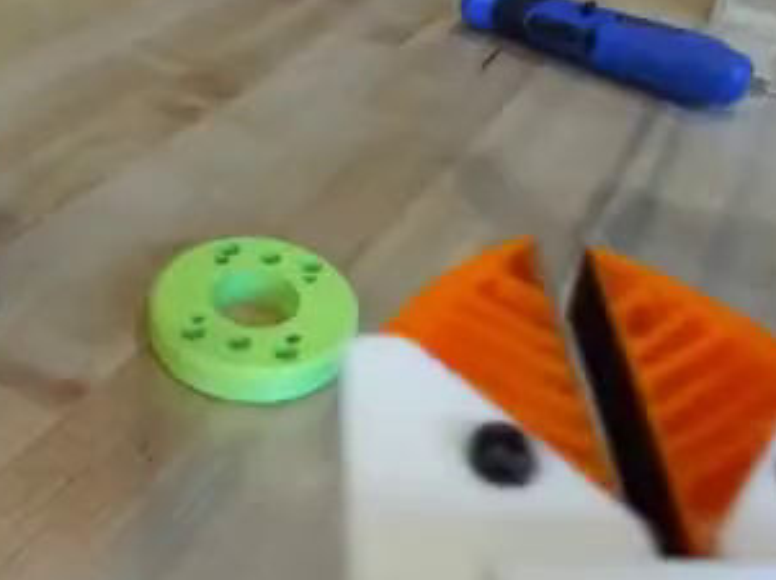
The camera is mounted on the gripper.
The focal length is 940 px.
**Question:** What's the biggest dimension of the blue screwdriver? Tell me briefly.
**Answer:** 211mm end to end.

**Question:** For the blue screwdriver, is its width over 20mm? (yes/no)
**Answer:** Yes

